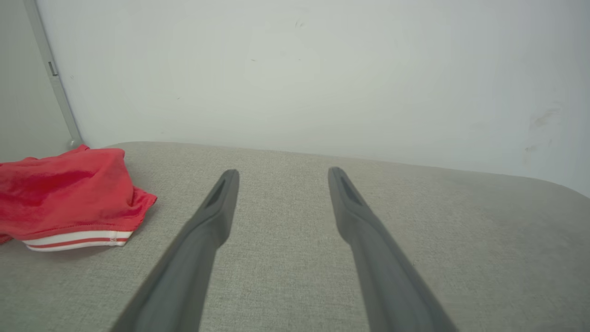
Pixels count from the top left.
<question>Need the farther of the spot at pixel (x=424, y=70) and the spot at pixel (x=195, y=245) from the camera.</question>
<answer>The spot at pixel (x=424, y=70)</answer>
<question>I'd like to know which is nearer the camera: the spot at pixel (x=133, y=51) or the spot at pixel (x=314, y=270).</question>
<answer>The spot at pixel (x=314, y=270)</answer>
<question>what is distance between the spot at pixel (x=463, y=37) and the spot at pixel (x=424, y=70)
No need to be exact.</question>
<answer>4 in</answer>
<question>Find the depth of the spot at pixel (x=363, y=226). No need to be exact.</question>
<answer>3 in</answer>
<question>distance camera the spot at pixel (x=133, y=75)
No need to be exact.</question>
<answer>24 in</answer>
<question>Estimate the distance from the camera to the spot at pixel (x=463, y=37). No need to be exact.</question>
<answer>21 in</answer>
